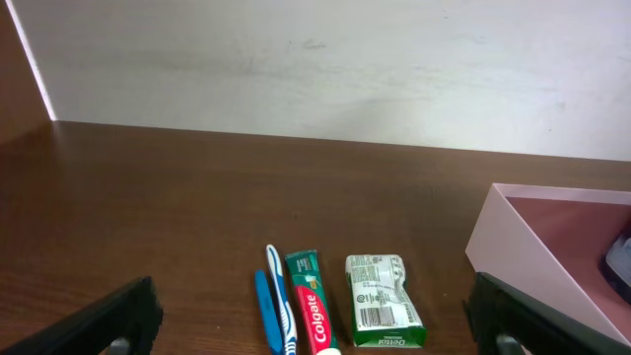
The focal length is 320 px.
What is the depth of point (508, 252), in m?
0.28
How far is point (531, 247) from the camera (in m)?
0.25
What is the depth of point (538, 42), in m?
0.53
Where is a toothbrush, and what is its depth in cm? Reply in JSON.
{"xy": [288, 321], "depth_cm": 26.3}
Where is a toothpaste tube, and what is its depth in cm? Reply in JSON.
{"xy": [301, 260], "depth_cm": 32.8}
